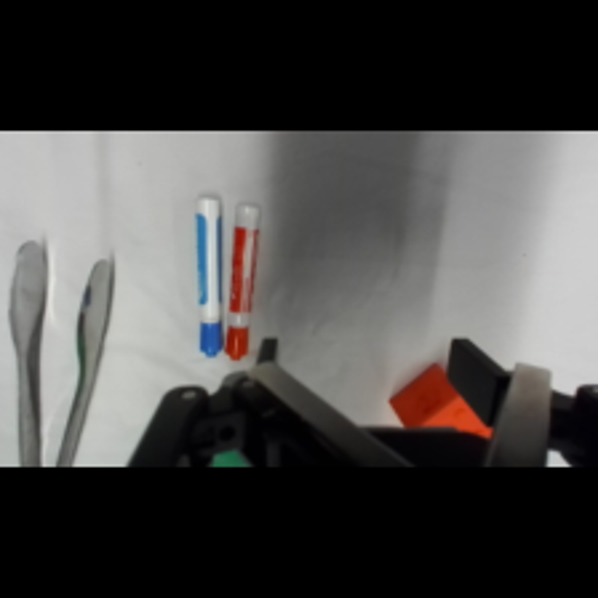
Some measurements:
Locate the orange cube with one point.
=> (x=431, y=399)
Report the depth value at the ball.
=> Can't see any ball.
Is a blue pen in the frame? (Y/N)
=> Y.
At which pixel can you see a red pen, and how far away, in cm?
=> (x=241, y=284), 26.1 centimeters
